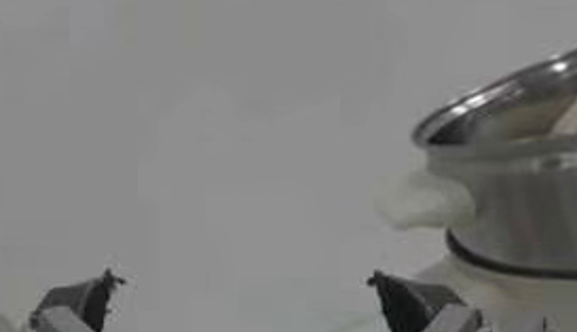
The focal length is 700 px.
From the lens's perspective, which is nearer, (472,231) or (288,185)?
(472,231)

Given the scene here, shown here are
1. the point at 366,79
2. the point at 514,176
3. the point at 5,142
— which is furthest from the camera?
the point at 366,79

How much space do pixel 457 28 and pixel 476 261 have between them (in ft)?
1.242

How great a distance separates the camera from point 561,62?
0.547 metres

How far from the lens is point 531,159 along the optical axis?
0.365 meters

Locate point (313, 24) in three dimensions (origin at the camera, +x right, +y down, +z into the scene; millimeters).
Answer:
(24, -144, 707)

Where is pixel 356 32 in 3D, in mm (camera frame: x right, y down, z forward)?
(67, -137, 719)

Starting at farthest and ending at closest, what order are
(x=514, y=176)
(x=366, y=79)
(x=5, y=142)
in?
(x=366, y=79)
(x=5, y=142)
(x=514, y=176)

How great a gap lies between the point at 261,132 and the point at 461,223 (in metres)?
0.328

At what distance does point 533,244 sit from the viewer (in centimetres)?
38.3

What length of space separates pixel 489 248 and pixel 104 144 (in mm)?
399

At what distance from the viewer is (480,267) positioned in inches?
16.56

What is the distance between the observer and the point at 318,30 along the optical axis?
710 mm

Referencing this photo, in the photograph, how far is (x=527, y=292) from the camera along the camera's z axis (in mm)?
402

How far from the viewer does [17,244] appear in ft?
2.179

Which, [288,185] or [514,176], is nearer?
[514,176]

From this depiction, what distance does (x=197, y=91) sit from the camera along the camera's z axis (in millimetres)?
689

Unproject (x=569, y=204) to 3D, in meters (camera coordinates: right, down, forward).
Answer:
(0.136, 0.018, 0.359)

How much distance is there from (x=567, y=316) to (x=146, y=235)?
423 millimetres

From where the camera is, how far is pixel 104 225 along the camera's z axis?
2.245 feet

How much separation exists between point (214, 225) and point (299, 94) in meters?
0.159

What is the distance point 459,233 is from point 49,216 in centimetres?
41.1
